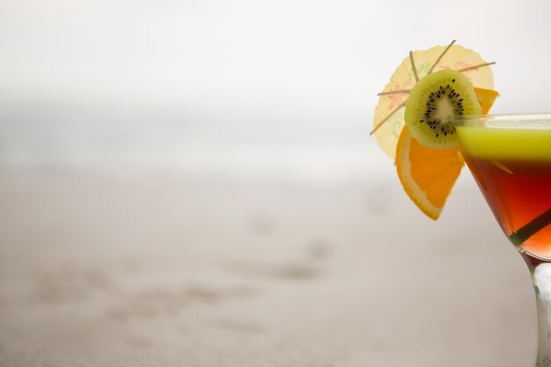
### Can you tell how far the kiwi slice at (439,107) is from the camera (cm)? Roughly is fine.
approximately 49 centimetres

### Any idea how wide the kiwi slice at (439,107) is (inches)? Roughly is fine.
approximately 2 inches

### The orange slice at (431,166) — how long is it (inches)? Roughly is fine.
approximately 3 inches

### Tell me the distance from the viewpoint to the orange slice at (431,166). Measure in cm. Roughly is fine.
approximately 51 centimetres

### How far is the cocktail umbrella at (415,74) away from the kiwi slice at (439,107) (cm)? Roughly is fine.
approximately 3 centimetres

